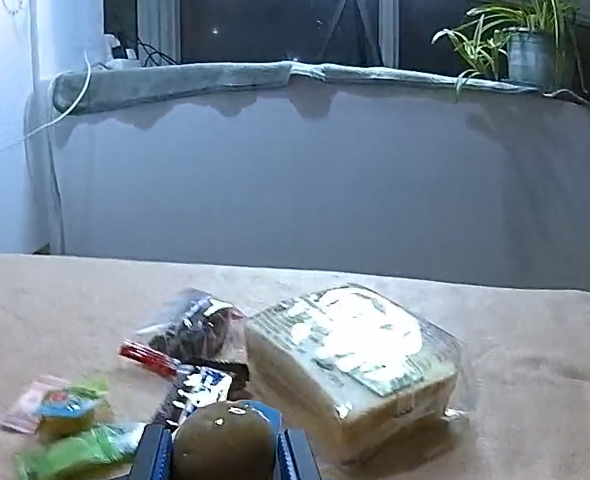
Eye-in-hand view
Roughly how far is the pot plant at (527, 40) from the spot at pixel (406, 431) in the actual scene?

I'd say 769 millimetres.

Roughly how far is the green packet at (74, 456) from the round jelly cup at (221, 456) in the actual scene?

I'd say 124 millimetres.

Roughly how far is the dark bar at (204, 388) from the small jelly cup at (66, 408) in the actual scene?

I'd say 69 millimetres.

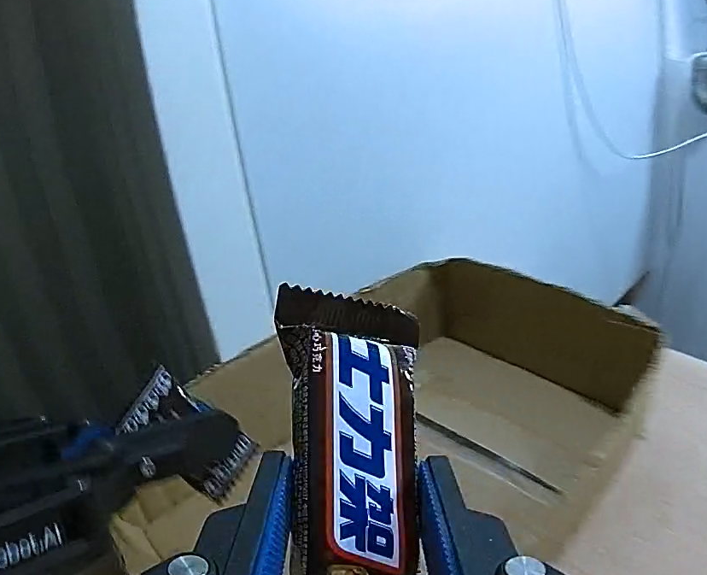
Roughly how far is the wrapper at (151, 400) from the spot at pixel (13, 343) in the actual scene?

I'd say 225 millimetres.

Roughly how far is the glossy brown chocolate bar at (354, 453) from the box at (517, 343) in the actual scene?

I'd say 239 millimetres.

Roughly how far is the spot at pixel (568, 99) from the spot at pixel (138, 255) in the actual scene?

I'd say 389 millimetres.

